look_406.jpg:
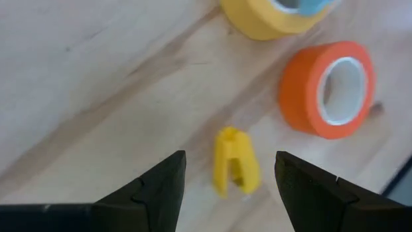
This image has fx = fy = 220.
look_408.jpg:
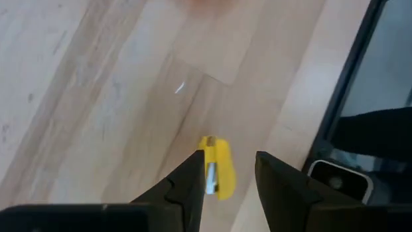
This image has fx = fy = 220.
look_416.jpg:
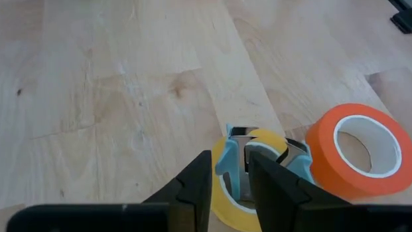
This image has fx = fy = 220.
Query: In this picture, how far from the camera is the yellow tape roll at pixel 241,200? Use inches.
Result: 4.8 in
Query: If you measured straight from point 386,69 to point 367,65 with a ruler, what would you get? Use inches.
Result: 0.6 in
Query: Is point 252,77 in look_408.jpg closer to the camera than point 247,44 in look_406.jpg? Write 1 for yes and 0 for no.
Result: 0
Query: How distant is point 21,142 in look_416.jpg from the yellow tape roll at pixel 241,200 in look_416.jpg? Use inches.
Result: 6.4 in
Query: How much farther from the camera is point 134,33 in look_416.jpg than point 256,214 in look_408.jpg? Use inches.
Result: 1.9 in
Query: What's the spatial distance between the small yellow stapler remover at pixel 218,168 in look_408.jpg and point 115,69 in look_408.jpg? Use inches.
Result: 3.1 in
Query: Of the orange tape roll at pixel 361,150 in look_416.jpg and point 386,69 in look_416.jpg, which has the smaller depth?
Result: the orange tape roll at pixel 361,150 in look_416.jpg
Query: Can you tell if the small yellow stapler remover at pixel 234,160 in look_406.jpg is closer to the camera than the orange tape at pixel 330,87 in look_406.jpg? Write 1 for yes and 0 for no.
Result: 1
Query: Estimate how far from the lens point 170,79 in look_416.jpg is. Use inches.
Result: 7.3 in
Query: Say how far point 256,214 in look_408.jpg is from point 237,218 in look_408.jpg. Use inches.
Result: 0.7 in
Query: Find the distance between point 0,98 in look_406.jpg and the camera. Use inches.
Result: 3.5 in
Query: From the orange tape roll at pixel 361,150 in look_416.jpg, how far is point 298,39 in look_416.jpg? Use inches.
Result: 4.6 in
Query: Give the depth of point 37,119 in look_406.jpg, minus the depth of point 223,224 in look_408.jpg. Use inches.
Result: -2.3 in
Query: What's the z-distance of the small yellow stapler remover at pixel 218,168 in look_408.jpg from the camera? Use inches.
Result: 4.7 in
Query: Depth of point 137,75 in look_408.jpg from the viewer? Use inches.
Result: 4.9 in
